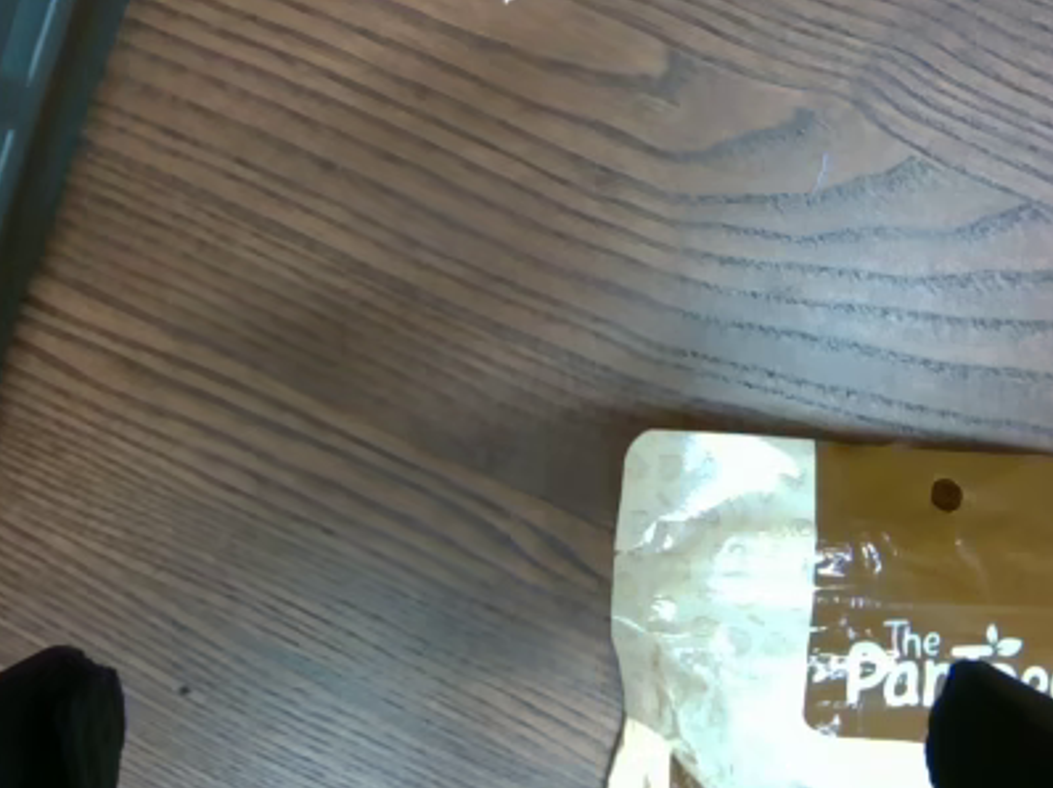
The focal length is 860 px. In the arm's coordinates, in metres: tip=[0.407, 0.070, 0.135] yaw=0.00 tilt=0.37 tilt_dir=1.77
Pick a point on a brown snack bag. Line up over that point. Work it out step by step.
Brown snack bag: at (837, 567)
Where the gripper would land: (547, 471)
Error right in the image: about 0.066 m
Error up in the image: about -0.012 m
Image right, in the arm's axes = (cos(yaw), sin(yaw)) = (cos(0.00), sin(0.00)) = (1.000, 0.000)
Image up, in the arm's axes = (-sin(yaw), cos(yaw)) = (0.000, 1.000)
Move = error right * image right + error up * image up = 0.066 * (1.000, 0.000) + (-0.012) * (0.000, 1.000) = (0.066, -0.012) m
New position = tip + move = (0.407, 0.070) + (0.066, -0.012) = (0.473, 0.058) m
Distance to move = sqrt(0.066^2 + (-0.012)^2) = 0.067 m
Lined up before moving (within 0.02 m)? 0.067 >= 0.02, so no
